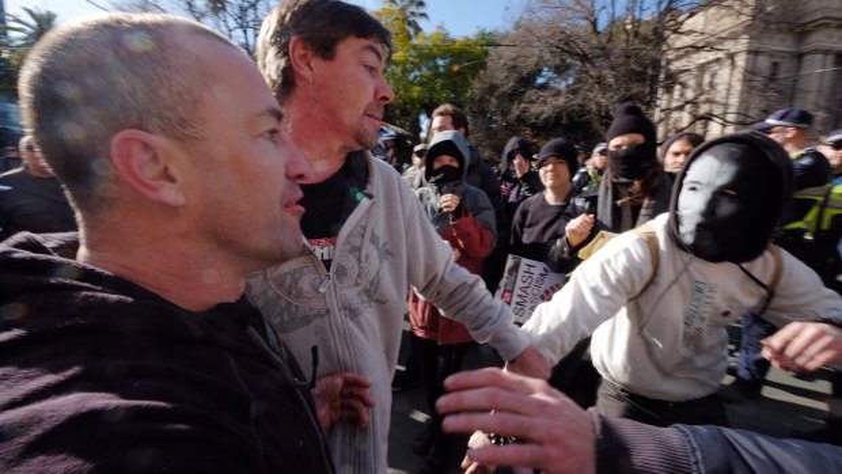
1. State how much farther from the camera the hooded figure at 685,287 is than the spot at 224,167. Round it.
It's 0.5 m farther away.
2. State how much farther from the camera the dark pants at 659,409 is than the jacket hood at 759,213. Round it.
It's 0.2 m farther away.
3. State how much farther from the camera the spot at 213,269 is than the spot at 102,326. Round it.
It's 0.2 m farther away.
